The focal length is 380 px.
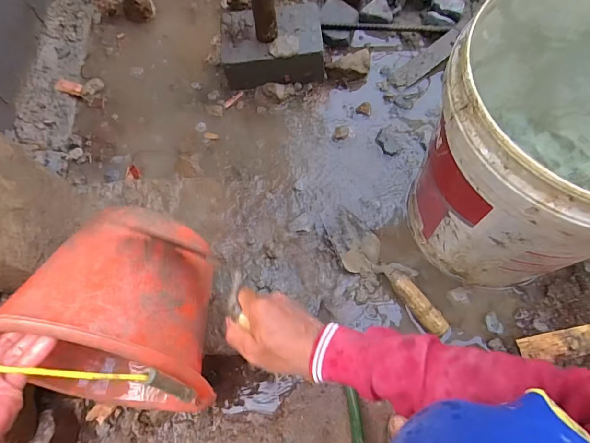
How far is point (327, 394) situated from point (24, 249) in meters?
0.50

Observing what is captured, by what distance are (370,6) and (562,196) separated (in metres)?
0.70

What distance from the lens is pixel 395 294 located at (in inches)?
25.09

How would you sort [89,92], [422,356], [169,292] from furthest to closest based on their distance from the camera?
[89,92]
[169,292]
[422,356]

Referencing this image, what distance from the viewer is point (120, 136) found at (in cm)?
80.5

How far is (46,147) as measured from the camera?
774 millimetres

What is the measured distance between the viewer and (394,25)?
0.86 metres

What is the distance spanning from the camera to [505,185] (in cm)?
35.9

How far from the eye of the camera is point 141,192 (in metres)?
0.74

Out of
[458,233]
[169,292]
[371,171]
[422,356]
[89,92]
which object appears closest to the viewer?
[422,356]

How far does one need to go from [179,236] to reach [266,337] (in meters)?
0.18

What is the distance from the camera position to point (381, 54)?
84.4 centimetres

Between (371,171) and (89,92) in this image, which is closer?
(371,171)

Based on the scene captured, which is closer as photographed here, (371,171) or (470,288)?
(470,288)

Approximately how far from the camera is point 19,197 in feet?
1.87

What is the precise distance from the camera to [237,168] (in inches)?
29.83

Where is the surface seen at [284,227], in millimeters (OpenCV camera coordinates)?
(-18, 11, 707)

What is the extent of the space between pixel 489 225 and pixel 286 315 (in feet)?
0.86

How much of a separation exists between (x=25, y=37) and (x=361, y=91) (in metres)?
0.71

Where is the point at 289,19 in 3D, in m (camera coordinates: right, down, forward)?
(-0.011, -0.401, 0.765)

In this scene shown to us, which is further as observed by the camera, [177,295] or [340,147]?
[340,147]

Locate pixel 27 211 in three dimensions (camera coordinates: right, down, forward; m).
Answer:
(-0.399, -0.014, 0.583)

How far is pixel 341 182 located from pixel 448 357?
43.6 centimetres
